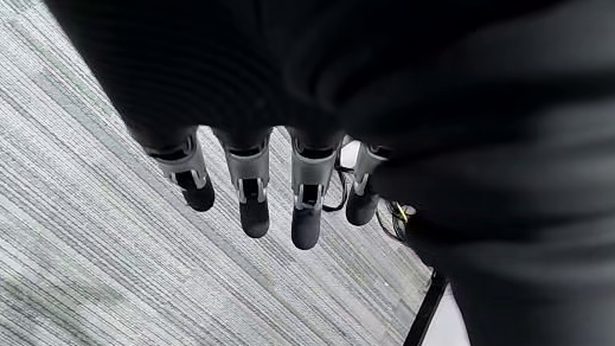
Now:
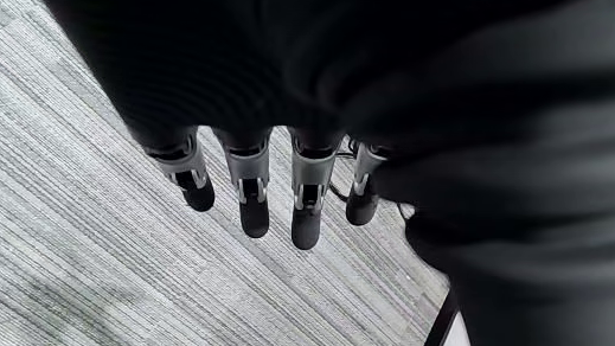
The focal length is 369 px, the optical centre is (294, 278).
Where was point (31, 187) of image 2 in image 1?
[13, 198]
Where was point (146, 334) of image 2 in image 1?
[130, 343]
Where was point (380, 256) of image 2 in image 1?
[360, 264]
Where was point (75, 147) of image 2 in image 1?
[58, 157]
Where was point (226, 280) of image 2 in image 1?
[210, 288]
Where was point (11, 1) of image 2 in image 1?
out of view
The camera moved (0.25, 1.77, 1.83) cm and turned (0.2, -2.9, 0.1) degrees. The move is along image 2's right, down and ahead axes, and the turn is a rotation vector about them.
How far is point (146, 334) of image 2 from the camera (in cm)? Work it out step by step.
Same point in image 1: (130, 343)
Lens distortion: small
With the camera's turn undone = (130, 343) rotated by (-0.2, 2.9, -0.1) degrees = (152, 343)
Disparity in y = 343 - 334 = 9 px, too small to triangulate
Depth ≈ 60.6 cm
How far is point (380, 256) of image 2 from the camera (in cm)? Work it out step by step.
Same point in image 1: (360, 264)
Lens distortion: small
With the camera's turn undone = (360, 264) rotated by (-0.2, 2.9, -0.1) degrees = (379, 265)
Disparity in y = 265 - 256 = 9 px, too small to triangulate
Depth ≈ 86.6 cm
